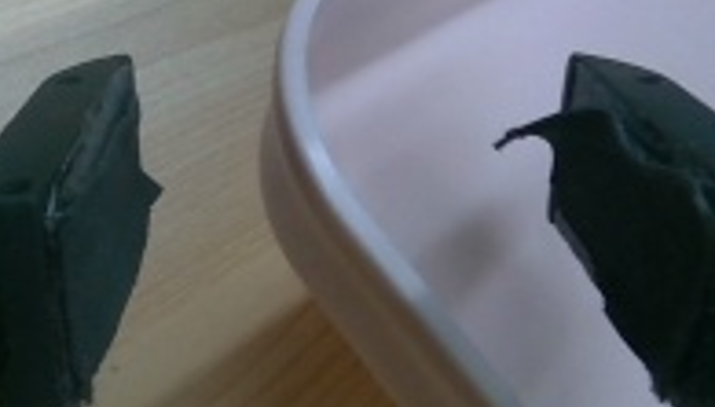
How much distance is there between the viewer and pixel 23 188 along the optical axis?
74 millimetres

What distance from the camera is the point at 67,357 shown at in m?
0.080

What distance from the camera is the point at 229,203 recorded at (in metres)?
0.190

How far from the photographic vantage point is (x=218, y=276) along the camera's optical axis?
18.3 cm

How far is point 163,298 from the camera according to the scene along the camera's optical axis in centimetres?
17.5

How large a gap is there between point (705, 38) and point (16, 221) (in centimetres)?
16.7

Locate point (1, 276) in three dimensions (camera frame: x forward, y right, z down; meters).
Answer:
(0.075, -0.034, 0.007)

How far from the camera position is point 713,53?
0.188 m

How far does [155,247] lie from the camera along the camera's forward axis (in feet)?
0.583

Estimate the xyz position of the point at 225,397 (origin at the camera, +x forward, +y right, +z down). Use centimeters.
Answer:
(17.6, -2.9, 4.2)

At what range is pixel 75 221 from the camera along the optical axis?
7.7cm

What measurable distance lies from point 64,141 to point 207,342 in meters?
0.103

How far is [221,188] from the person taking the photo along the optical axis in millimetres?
191

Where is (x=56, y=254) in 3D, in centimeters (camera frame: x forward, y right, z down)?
(7.5, -2.9, 0.5)

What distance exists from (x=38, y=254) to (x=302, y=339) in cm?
12.0

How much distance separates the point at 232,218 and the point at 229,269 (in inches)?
0.50
